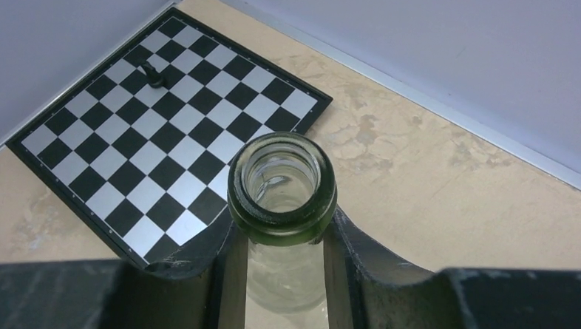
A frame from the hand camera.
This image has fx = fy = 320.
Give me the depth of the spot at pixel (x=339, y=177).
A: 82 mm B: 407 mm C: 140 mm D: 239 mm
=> B
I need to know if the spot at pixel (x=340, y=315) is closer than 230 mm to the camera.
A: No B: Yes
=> B
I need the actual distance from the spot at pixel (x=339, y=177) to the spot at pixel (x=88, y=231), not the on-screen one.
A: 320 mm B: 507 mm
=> A
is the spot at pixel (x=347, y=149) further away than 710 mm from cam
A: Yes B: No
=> B
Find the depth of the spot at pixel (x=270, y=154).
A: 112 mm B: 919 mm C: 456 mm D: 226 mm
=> A
